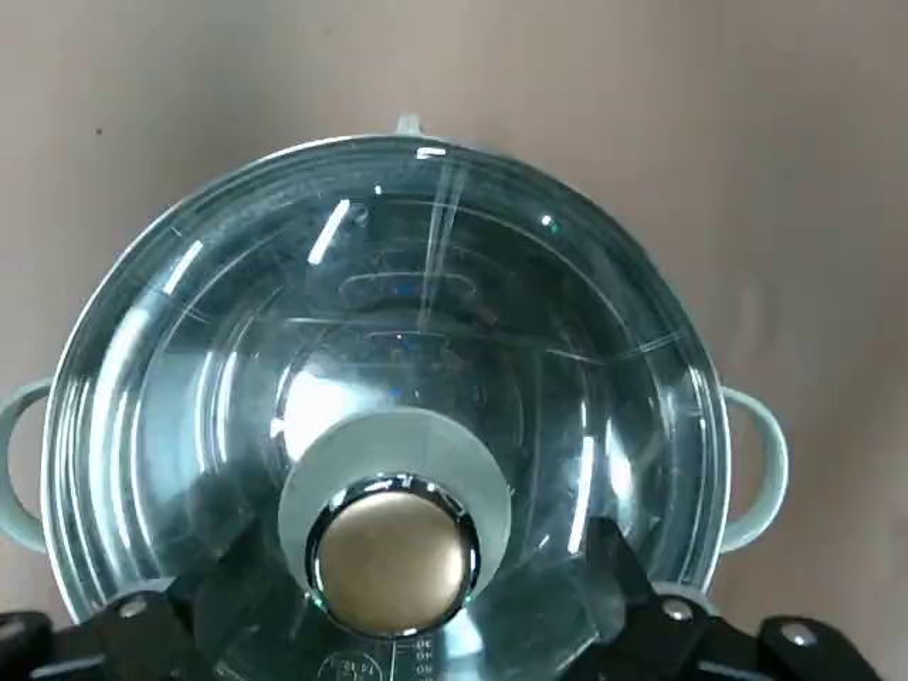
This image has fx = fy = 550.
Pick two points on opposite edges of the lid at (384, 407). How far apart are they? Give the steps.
Real size ≈ 22.9 cm
Opposite edges: (48, 407), (722, 407)
Size in the image = 722 − 48 = 674 px
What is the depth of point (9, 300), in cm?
30.9
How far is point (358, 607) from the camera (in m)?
0.130
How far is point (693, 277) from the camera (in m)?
0.340
